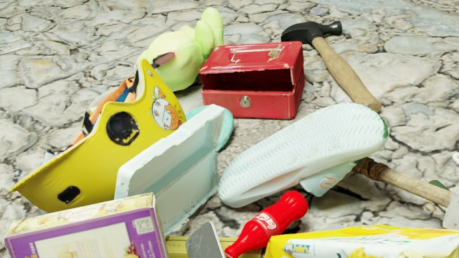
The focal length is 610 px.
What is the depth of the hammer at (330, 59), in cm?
106.9
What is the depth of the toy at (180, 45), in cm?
105.1
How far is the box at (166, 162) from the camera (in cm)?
73.9
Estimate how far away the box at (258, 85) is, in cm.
100.4
